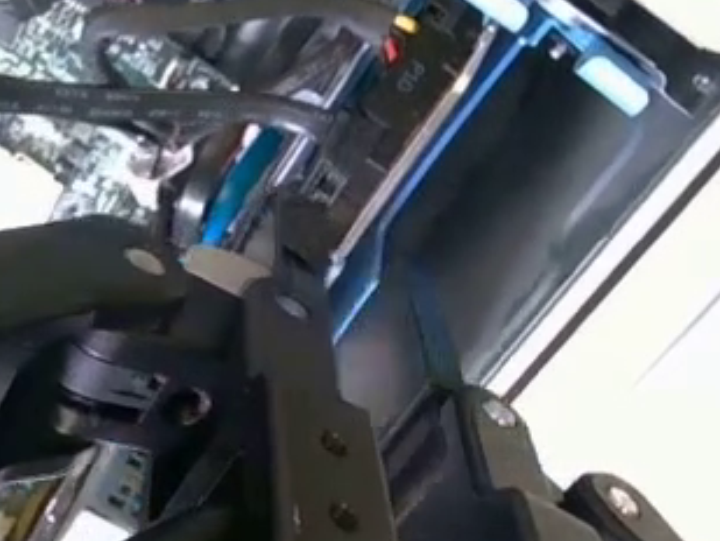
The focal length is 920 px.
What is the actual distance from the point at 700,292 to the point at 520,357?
0.658 feet

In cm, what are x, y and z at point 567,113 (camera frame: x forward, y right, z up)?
(29.4, 6.4, 4.9)

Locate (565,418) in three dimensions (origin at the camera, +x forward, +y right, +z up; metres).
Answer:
(0.417, 0.092, -0.067)

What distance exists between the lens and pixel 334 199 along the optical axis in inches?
8.71

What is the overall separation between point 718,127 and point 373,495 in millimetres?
137

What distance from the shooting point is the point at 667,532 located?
0.364ft

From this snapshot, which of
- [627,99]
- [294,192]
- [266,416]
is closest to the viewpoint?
[266,416]

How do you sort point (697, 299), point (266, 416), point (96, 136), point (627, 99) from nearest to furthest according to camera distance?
point (266, 416) → point (627, 99) → point (96, 136) → point (697, 299)

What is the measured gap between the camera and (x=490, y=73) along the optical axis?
239mm

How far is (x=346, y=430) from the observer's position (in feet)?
0.31

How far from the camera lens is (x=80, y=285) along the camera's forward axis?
97 millimetres

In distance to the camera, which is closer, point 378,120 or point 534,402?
point 378,120

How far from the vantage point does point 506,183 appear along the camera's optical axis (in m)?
0.31

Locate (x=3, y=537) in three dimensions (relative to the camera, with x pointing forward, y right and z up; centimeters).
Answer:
(40.8, -16.3, -12.2)

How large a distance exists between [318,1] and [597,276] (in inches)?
3.37

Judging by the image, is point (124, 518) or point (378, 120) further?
point (124, 518)

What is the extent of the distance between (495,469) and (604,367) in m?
0.31

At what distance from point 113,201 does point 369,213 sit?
0.17 m

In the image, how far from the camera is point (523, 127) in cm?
32.7

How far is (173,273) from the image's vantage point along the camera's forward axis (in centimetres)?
11.0

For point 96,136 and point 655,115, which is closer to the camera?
point 655,115

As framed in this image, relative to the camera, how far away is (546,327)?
215mm

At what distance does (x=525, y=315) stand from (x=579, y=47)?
65 millimetres
